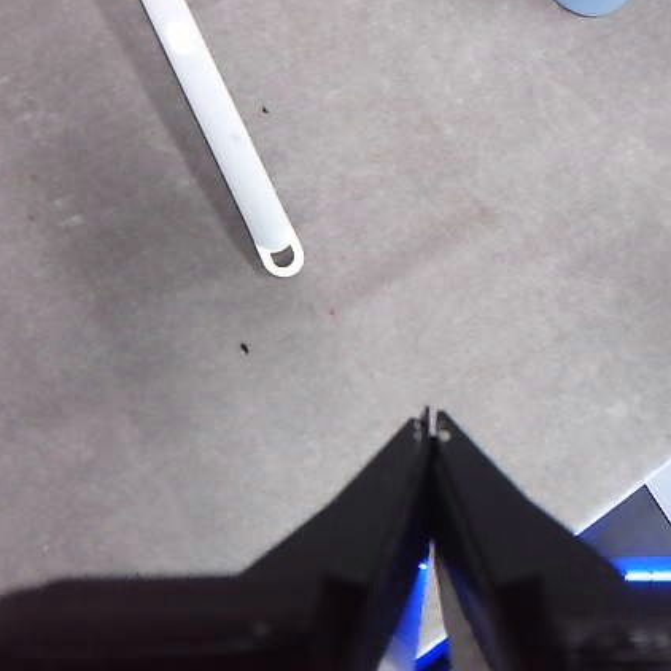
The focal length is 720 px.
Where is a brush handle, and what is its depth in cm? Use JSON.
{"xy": [253, 193], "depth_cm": 34.1}
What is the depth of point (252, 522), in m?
0.309
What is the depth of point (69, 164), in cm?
33.6
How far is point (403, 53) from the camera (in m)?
0.388
